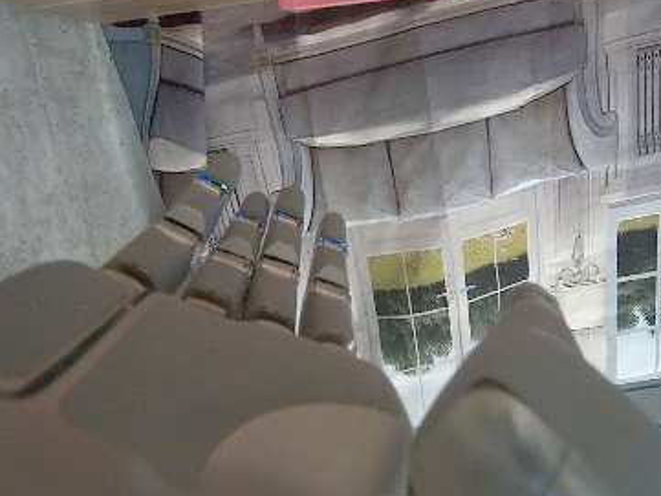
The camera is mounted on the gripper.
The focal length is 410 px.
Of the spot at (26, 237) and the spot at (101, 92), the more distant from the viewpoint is the spot at (101, 92).
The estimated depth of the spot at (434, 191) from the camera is 79.3cm.
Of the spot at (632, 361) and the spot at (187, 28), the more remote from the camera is the spot at (632, 361).
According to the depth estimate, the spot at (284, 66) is 73.2cm from the camera.
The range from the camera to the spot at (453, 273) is 84.0cm.
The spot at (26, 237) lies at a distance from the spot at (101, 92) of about 31.7cm.
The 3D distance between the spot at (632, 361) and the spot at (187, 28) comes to 115.5cm.
